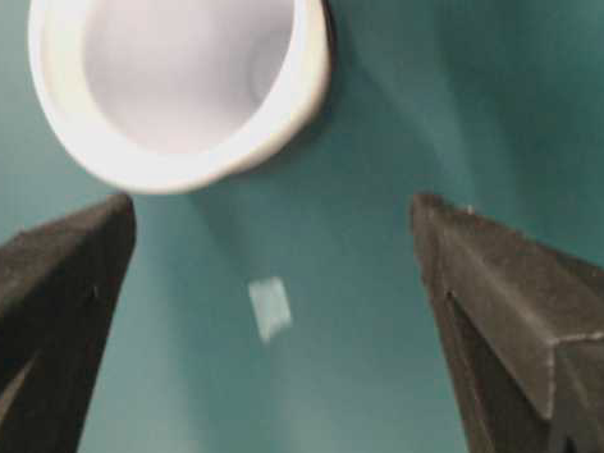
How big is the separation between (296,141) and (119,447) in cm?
12.4

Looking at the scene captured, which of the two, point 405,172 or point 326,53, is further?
point 405,172

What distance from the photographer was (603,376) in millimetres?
83

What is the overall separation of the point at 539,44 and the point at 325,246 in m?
0.102

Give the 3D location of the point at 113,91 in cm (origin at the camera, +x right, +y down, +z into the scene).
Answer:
(-5.3, -3.8, 23.2)

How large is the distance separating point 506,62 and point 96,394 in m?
0.184

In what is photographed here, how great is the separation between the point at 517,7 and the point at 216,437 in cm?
18.3

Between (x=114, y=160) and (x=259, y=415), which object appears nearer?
(x=114, y=160)

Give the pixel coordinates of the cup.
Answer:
(182, 42)

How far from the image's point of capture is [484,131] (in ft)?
0.949

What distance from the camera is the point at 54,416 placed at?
4.79 inches

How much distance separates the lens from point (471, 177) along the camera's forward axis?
0.290m

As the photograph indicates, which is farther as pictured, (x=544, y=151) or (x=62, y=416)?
(x=544, y=151)

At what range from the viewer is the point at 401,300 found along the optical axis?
290mm

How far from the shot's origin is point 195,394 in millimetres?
292

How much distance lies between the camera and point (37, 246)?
116mm

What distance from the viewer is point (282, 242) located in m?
0.291

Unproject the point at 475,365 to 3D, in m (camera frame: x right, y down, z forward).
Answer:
(0.026, 0.021, 0.126)
